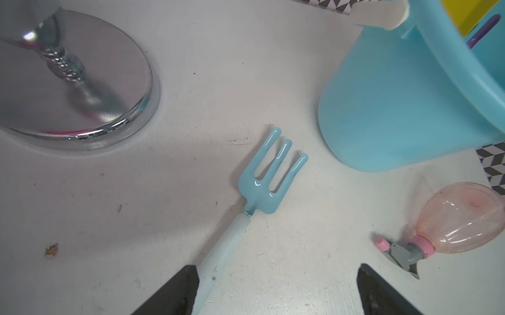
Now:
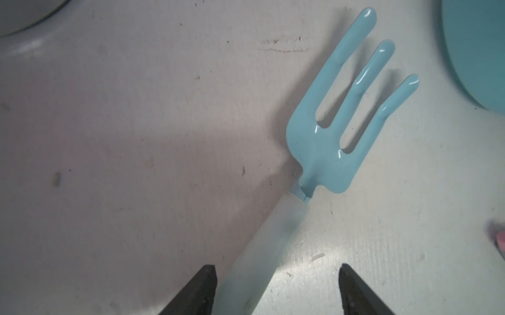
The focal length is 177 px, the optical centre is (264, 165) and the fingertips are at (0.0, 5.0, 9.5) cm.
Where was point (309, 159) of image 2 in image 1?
[252, 196]
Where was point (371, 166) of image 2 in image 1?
[289, 199]
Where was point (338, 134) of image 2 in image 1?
[267, 183]
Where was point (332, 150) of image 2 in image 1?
[266, 191]
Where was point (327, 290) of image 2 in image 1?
[267, 276]
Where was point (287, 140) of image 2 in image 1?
[239, 187]
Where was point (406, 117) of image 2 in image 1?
[308, 173]
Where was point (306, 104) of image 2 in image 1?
[248, 169]
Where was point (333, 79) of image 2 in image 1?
[263, 156]
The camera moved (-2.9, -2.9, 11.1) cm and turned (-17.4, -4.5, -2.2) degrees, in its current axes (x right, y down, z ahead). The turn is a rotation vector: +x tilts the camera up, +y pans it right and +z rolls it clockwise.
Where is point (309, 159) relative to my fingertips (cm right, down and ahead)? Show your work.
In image 1: (252, 196)
Lens distortion: small
With the camera's turn undone = (252, 196) rotated by (17.4, 4.5, 2.2) degrees = (266, 142)
Parallax in x = 266 - 309 = -43 px
Pixels from centre = 266 - 264 = 2 px
Depth = (focal length * move right - pixels from centre * move ahead) / parallax = (177 * (-2.9) - 2 * 11.1) / (-43) = (-513.3 - 22.2) / (-43) = -535.5 / (-43) = 12.5 cm
Right of the camera = (x - centre x) * depth / focal length = (309 - 264) * 12.5 / 177 = 3.2 cm
Down from the camera = (y - centre y) * depth / focal length = (159 - 165) * 12.5 / 177 = -0.4 cm
From the fingertips = (right, down, depth) - fingertips = (3.2, -0.4, 12.5) - (0.0, 5.0, 9.5) = (3.2, -5.4, 3.0) cm
Between the fingers? no
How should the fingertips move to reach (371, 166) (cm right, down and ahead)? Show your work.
In image 1: (289, 199)
Lens distortion: small
With the camera's turn undone = (289, 199) rotated by (17.4, 4.5, 2.2) degrees = (303, 146)
Parallax in x = 303 - 371 = -68 px
Pixels from centre = 303 - 264 = 39 px
Depth = (focal length * move right - pixels from centre * move ahead) / parallax = (177 * (-2.9) - 39 * 11.1) / (-68) = (-513.3 - 432.9) / (-68) = -946.2 / (-68) = 13.9 cm
Right of the camera = (x - centre x) * depth / focal length = (371 - 264) * 13.9 / 177 = 8.4 cm
Down from the camera = (y - centre y) * depth / focal length = (166 - 165) * 13.9 / 177 = 0.1 cm
From the fingertips = (right, down, depth) - fingertips = (8.4, 0.1, 13.9) - (0.0, 5.0, 9.5) = (8.4, -4.9, 4.4) cm
Between the fingers? no
